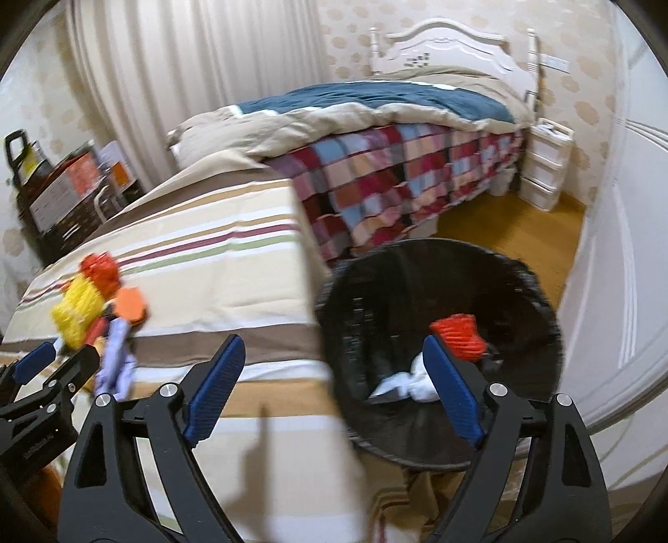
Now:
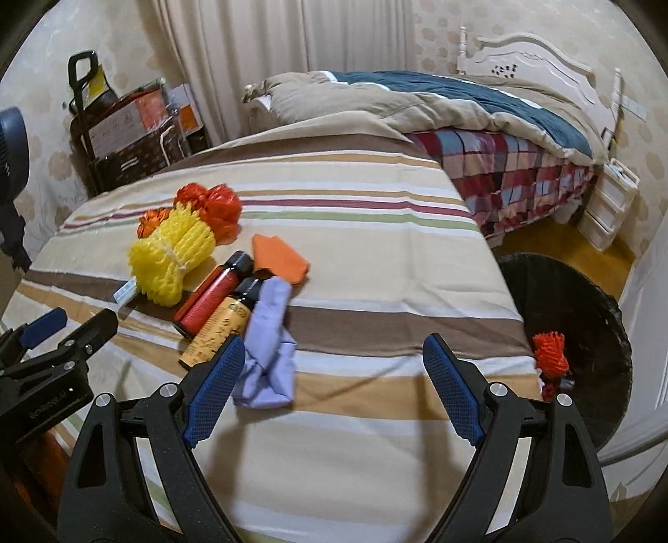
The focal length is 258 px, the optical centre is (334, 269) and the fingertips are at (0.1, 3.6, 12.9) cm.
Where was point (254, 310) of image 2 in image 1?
[107, 342]
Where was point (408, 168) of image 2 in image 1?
[250, 196]
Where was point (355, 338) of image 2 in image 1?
[165, 355]
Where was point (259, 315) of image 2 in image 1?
[108, 344]
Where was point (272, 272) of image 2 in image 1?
[118, 315]
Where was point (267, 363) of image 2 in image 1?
[113, 377]
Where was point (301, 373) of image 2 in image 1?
[135, 382]
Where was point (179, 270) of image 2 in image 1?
[80, 323]
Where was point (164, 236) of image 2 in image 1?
[68, 300]
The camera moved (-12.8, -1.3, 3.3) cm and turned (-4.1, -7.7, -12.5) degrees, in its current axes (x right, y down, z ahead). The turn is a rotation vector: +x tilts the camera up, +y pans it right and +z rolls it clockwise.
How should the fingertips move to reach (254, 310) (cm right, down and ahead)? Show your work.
Match in image 1: (107, 342)
Lens distortion: too large to triangulate
Depth ≈ 13.6 cm
Right of the camera ≈ -4.4 cm
Down from the camera ≈ 2.3 cm
From the fingertips = (right, down, depth) - fingertips = (-4.4, 2.3, 13.6) - (0.1, 3.6, 12.9) = (-4.5, -1.3, 0.7) cm
Would the fingertips close on that exact spot? maybe
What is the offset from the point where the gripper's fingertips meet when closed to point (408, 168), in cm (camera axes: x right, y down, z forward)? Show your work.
Match in image 1: (250, 196)
Lens distortion: too large to triangulate
Depth ≈ 28.2 cm
Right of the camera ≈ 8.8 cm
Down from the camera ≈ -12.0 cm
From the fingertips = (right, down, depth) - fingertips = (8.8, -12.0, 28.2) - (0.1, 3.6, 12.9) = (8.7, -15.6, 15.3) cm
Would the fingertips close on that exact spot? no
